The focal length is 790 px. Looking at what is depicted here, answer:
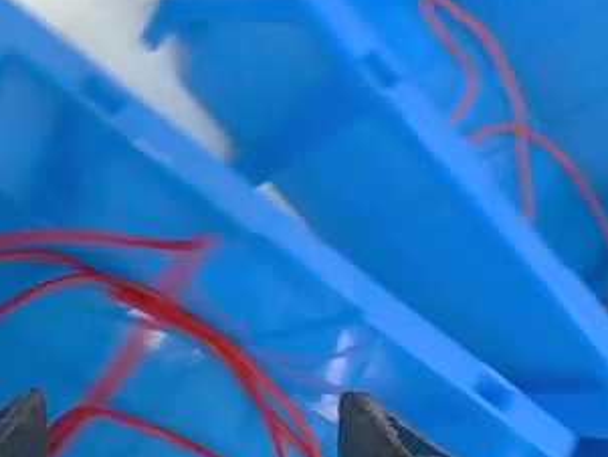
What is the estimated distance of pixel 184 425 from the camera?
11.69 inches

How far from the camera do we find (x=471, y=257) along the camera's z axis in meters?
0.259

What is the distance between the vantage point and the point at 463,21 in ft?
1.266

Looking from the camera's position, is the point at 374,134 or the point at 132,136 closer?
the point at 132,136

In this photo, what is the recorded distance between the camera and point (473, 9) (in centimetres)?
38.1

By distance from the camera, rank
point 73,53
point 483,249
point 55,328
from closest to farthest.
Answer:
point 73,53
point 483,249
point 55,328

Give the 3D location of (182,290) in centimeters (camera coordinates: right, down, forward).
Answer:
(-4.4, 2.2, 28.0)

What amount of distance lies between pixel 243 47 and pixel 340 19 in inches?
1.92

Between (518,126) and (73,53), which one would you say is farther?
(518,126)

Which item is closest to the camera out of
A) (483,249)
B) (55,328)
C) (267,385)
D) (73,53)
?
(73,53)

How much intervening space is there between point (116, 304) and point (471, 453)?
5.45 inches

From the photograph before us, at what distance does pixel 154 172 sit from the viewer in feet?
0.690

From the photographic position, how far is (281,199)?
1.069 feet

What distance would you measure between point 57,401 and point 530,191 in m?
0.241

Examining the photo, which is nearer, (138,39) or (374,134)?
(374,134)

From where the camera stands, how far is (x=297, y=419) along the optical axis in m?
0.313

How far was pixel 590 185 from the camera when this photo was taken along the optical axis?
405 millimetres

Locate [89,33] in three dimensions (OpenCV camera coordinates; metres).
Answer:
(-0.086, -0.078, 0.318)

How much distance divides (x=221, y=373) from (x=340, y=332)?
0.086 metres

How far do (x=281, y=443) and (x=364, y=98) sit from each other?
0.145 m

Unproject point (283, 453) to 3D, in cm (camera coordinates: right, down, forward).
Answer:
(-0.8, 9.0, 31.1)

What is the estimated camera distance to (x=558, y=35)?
36.4 centimetres

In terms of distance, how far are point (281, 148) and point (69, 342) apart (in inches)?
4.19
